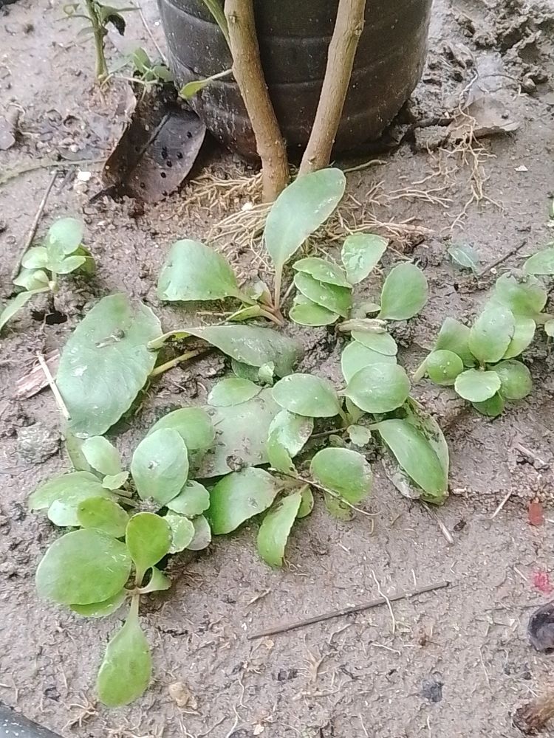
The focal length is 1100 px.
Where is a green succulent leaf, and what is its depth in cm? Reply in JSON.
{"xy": [106, 362], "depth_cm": 64.0}
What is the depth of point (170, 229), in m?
0.750
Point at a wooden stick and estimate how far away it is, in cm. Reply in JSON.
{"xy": [347, 611], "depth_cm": 56.8}
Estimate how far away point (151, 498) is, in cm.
58.4
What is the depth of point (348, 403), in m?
0.615
